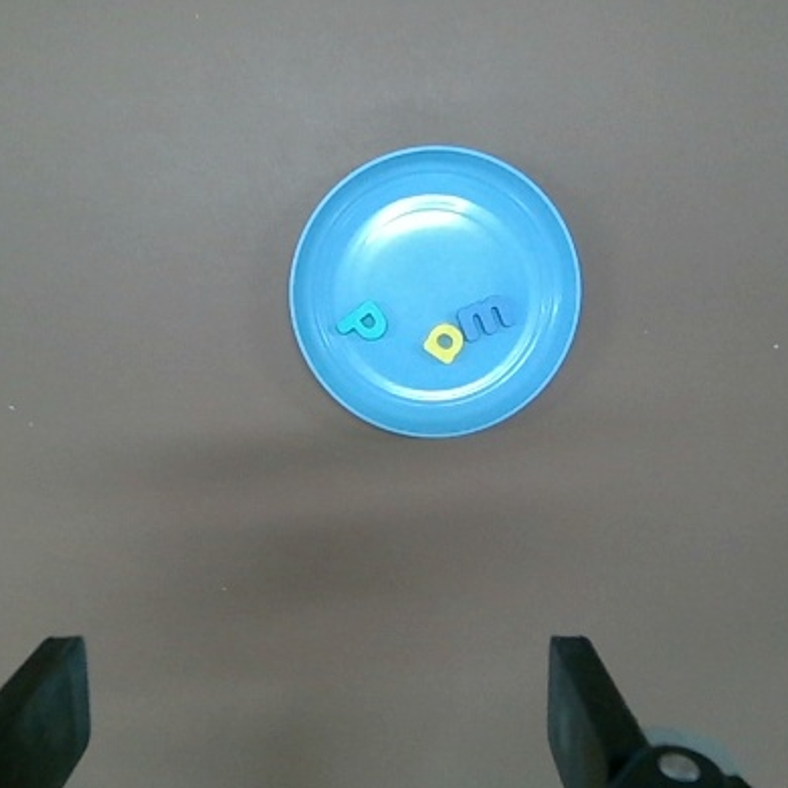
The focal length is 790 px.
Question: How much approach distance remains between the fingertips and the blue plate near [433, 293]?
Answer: 392 mm

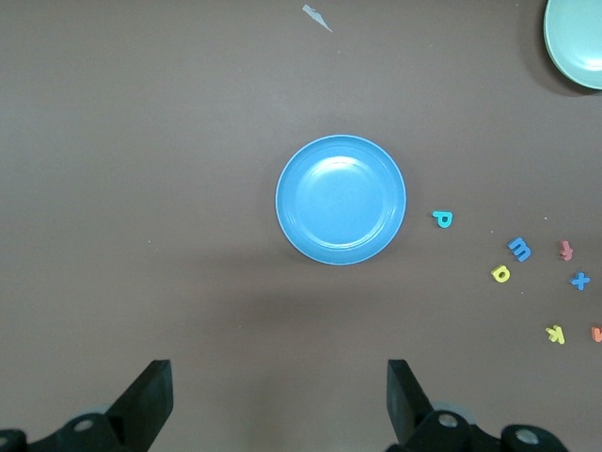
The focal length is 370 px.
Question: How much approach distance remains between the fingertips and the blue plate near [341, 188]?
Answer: 412 mm

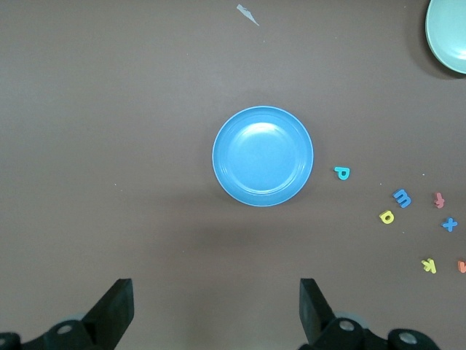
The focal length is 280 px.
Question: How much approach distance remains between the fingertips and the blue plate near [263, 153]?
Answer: 413 mm

